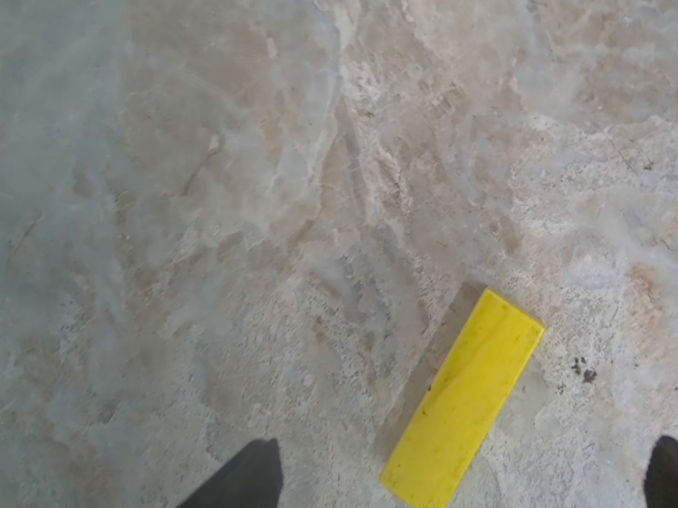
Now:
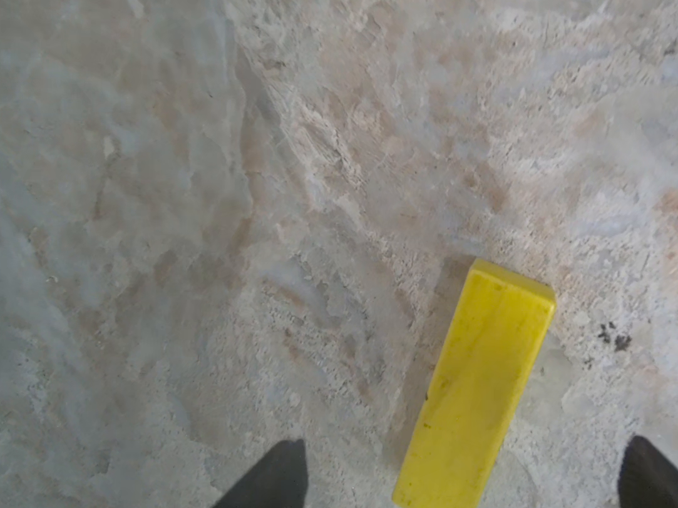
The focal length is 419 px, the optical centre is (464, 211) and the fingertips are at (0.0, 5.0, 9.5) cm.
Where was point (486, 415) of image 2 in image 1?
[475, 412]
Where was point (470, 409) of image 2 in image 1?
[463, 404]
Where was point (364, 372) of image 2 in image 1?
[375, 365]
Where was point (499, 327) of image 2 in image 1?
[499, 338]
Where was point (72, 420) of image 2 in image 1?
[93, 365]
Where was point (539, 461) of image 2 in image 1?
[508, 470]
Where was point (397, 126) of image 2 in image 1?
[447, 176]
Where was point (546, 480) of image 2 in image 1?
[510, 489]
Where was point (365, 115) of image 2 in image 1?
[425, 163]
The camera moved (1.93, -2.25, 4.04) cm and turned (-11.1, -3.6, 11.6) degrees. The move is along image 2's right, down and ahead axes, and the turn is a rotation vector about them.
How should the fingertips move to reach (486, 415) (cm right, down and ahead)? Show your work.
In image 1: (475, 412)
Lens distortion: small
Corrected for the turn = (475, 412) rotated by (11.1, 3.6, -11.6) degrees = (530, 313)
Shift in y = 313 - 415 = -102 px
Pixels from centre = 313 - 211 = 102 px
Depth = (focal length * move down - pixels from centre * move ahead) / shift = (419 * (-2.25) - 102 * 4.04) / (-102) = (-942.75 - 412.08) / (-102) = -1354.83 / (-102) = 13.3 cm
Right of the camera ≈ 0.7 cm
Down from the camera ≈ 6.0 cm
From the fingertips = (right, down, depth) - fingertips = (0.7, 6.0, 13.3) - (0.0, 5.0, 9.5) = (0.7, 1.0, 3.8) cm
Would the fingertips close on that exact spot? no
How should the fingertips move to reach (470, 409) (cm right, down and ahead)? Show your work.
In image 1: (463, 404)
Lens distortion: small
Corrected for the turn = (463, 404) rotated by (11.1, 3.6, -11.6) degrees = (517, 308)
Shift in y = 308 - 409 = -101 px
Pixels from centre = 308 - 211 = 97 px
Depth = (focal length * move down - pixels from centre * move ahead) / shift = (419 * (-2.25) - 97 * 4.04) / (-101) = (-942.75 - 391.88) / (-101) = -1334.63 / (-101) = 13.2 cm
Right of the camera ≈ 0.2 cm
Down from the camera ≈ 5.9 cm
From the fingertips = (right, down, depth) - fingertips = (0.2, 5.9, 13.2) - (0.0, 5.0, 9.5) = (0.2, 0.9, 3.7) cm
Would the fingertips close on that exact spot? no
